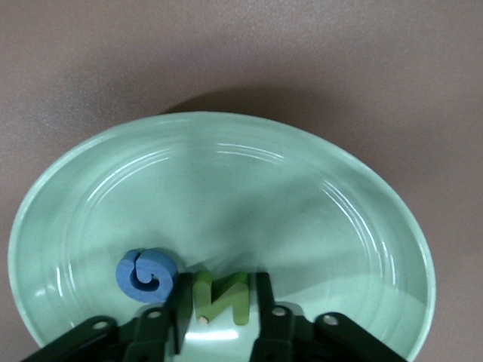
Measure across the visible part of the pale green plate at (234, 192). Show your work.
True size ≈ 17.2 cm
Edges: (13, 224), (424, 240)
Apparent size = √((424 − 13)² + (240 − 224)²) = 411 px
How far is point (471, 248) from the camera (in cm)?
14.3
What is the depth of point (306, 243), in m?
0.14
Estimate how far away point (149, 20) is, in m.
0.11
